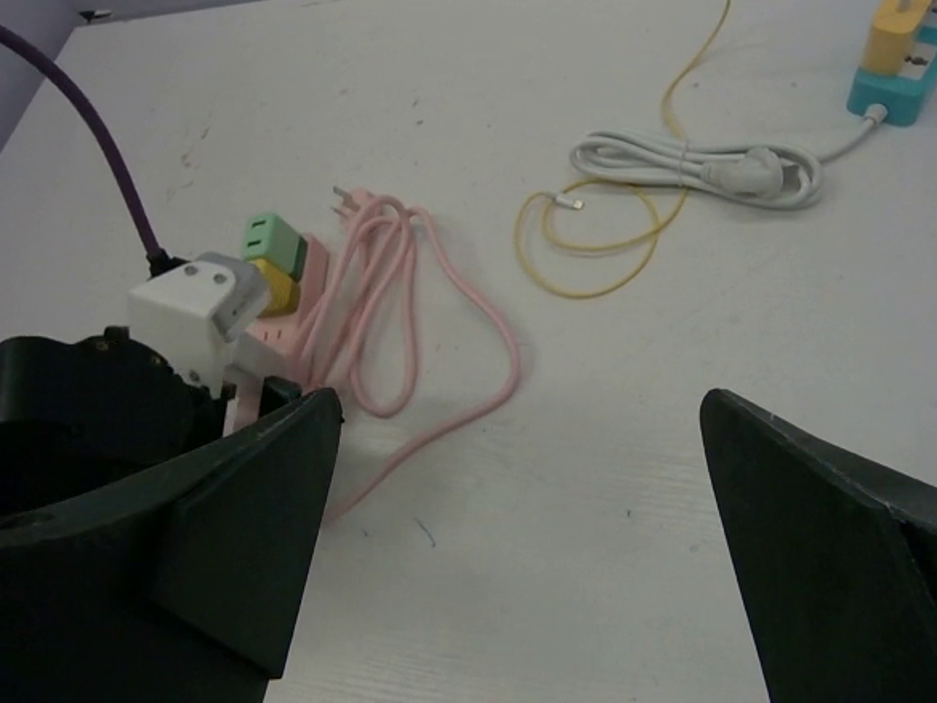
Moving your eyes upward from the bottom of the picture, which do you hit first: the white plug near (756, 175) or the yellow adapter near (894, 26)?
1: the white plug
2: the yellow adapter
1
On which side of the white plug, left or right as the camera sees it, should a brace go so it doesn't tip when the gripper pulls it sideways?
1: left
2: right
1
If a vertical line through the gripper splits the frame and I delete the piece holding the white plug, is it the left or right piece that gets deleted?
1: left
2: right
2
